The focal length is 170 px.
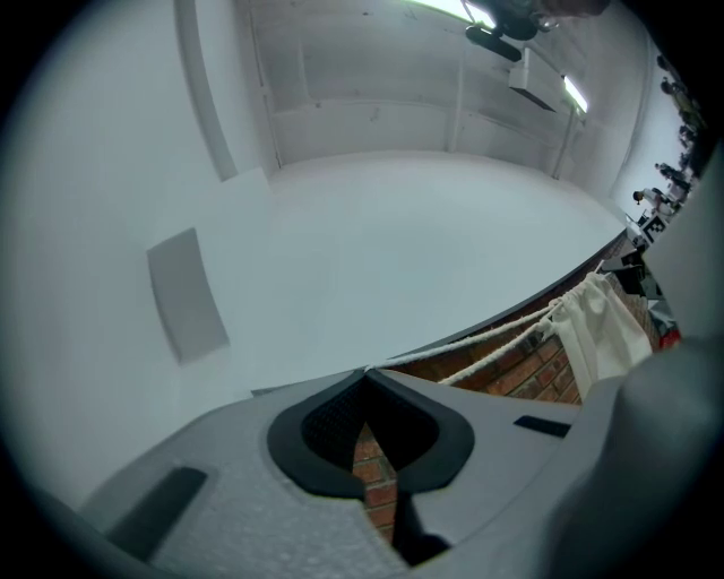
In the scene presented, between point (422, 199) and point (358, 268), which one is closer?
point (358, 268)

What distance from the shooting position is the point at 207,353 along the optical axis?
0.797ft

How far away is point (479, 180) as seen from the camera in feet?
2.930

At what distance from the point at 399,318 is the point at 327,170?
114.5 cm

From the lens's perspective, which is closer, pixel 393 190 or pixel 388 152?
pixel 393 190

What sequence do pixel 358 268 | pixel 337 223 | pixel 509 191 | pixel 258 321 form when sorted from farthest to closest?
1. pixel 509 191
2. pixel 337 223
3. pixel 358 268
4. pixel 258 321

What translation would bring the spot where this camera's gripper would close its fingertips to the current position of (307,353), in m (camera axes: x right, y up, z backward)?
(-0.110, -0.073, -0.190)

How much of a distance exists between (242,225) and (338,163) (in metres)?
1.008

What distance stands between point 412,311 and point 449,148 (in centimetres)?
209.3

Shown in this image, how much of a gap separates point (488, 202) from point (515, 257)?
1.353ft

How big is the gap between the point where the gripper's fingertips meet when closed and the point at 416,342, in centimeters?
22.5

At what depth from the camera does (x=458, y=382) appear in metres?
0.372

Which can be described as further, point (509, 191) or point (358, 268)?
point (509, 191)

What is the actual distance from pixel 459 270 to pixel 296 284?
417 millimetres

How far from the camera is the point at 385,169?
0.974 meters

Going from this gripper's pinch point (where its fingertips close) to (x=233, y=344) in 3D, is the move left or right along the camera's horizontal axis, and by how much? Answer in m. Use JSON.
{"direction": "left", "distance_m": 0.250}

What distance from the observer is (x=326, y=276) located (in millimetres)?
413

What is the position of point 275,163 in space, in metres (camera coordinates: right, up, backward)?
(-0.695, 0.996, -1.113)

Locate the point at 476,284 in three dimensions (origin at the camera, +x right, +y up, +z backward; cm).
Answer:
(28.9, 0.5, -37.9)

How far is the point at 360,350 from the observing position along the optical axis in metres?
0.302

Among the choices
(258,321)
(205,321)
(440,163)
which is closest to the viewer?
(205,321)

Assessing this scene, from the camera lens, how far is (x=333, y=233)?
526mm

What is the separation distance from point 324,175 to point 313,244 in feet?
2.366

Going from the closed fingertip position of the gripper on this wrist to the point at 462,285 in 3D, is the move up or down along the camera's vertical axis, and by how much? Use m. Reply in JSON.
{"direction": "up", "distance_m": 0.055}

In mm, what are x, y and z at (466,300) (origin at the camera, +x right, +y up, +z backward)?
(241, -32, -354)

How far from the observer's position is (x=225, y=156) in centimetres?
46.4

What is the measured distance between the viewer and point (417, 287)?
1.253ft
